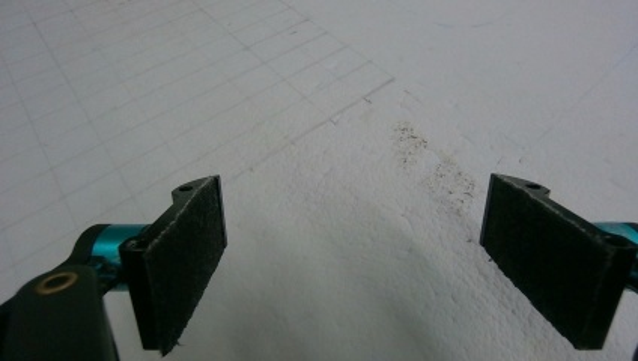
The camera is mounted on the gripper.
Question: Order the spot at pixel <312, 224> and the spot at pixel <179, 327> by distance to the camera: which is closest?
Answer: the spot at pixel <179, 327>

Question: Please determine how far apart the spot at pixel <179, 327> and the spot at pixel <149, 279> are. In m, please.
Answer: 0.018 m

Question: Guess how far the spot at pixel <149, 279> is from the lens. In m, please.
Answer: 0.063 m

Question: For my depth test, please say which of the spot at pixel <620, 118> and the spot at pixel <376, 220> is the farther object.
Answer: the spot at pixel <620, 118>

Question: The spot at pixel <462, 274> and the spot at pixel <277, 164>: which of them is farther from the lens?
Answer: the spot at pixel <277, 164>

Question: Give an estimate of the distance between the spot at pixel <312, 224> and the spot at pixel <376, 220>. In m, please.
Answer: 0.026 m

Question: What's the straight distance from the spot at pixel <462, 274> over to the spot at pixel <277, 164>? In m, please.
Answer: 0.089 m

